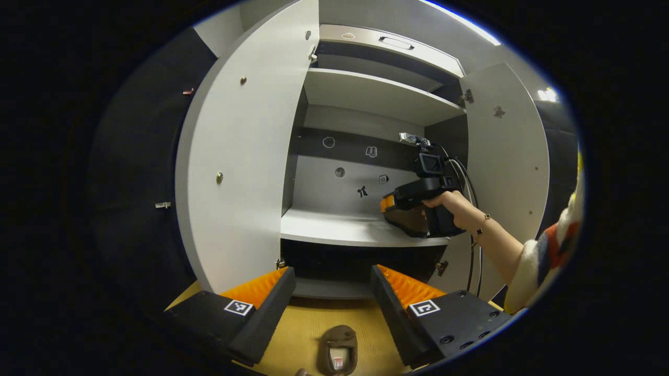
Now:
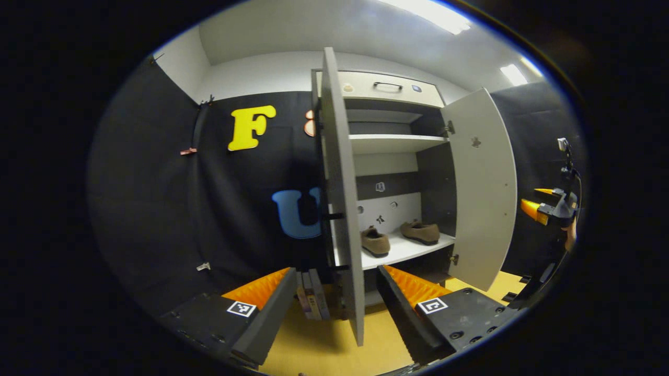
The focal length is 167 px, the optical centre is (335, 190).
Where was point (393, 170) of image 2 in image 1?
[393, 138]
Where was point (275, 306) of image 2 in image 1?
on the gripper
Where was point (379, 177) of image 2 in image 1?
[373, 140]
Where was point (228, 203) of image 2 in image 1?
hidden
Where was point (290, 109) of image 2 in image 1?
hidden
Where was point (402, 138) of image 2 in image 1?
[403, 87]
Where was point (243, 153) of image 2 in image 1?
hidden
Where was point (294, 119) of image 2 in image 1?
hidden
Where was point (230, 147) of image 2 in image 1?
hidden
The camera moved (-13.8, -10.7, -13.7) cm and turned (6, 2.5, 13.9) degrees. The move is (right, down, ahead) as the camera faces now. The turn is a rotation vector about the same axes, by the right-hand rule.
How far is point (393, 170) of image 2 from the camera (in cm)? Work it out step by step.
Same point in image 1: (393, 138)
Lens distortion: too large to triangulate
Depth by eye: about 77.3 cm
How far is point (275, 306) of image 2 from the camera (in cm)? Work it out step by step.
Same point in image 1: it moves with the camera, so can't triangulate
Depth by eye: about 7.8 cm
